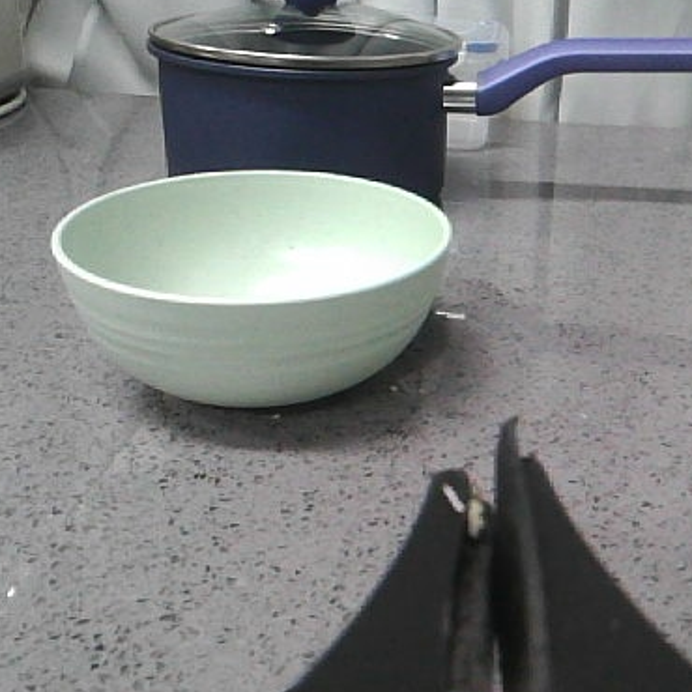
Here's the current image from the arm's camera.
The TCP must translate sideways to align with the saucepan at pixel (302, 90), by 8.8cm to the left.
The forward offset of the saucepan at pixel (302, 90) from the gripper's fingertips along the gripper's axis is 35.0cm.
